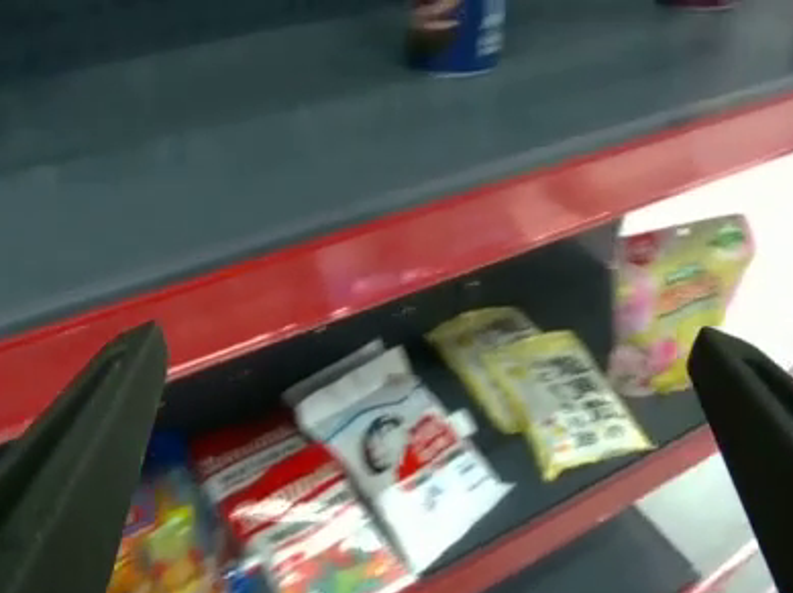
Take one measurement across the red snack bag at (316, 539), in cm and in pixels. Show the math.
Real size ≈ 10.7 cm
Endpoints: (265, 570), (364, 510)
Size in pixels = √((364 - 265)² + (570 - 510)²) = 116 px
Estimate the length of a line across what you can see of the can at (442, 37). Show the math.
Real size ≈ 6.4 cm
Endpoints: (408, 37), (502, 37)
Size in pixels = 502 - 408 = 94 px
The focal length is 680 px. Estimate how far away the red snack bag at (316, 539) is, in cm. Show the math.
Depth = focal length · real size / size in pixels = 680 · 10.7 / 116 = 62.7 cm
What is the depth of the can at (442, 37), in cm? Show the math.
Depth = focal length · real size / size in pixels = 680 · 6.4 / 94 = 46.3 cm
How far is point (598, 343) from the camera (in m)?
0.854
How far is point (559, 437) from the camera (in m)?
0.726
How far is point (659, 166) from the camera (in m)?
0.395
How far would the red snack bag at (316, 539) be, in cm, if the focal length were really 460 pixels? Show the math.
Depth = focal length · real size / size in pixels = 460 · 10.7 / 116 = 42.4 cm
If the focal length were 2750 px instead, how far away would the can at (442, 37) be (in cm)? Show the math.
Depth = focal length · real size / size in pixels = 2750 · 6.4 / 94 = 187.2 cm
